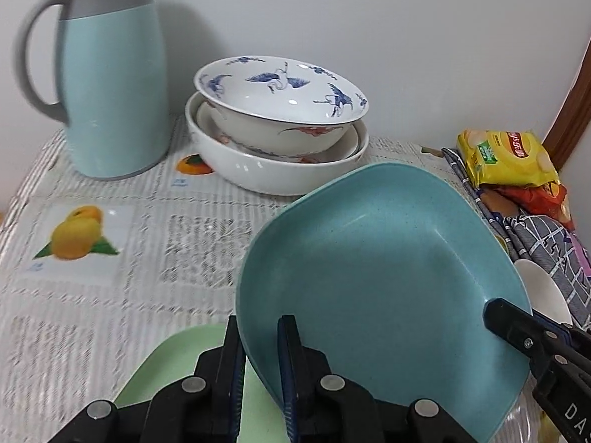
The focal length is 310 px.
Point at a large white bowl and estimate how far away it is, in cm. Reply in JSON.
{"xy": [283, 90], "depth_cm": 35.0}
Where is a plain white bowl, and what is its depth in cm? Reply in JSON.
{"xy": [272, 137], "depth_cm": 25.1}
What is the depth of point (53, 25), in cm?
24.8
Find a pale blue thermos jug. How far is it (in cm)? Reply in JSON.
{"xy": [111, 106], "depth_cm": 24.2}
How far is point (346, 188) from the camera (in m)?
0.145
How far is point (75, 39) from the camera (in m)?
0.181
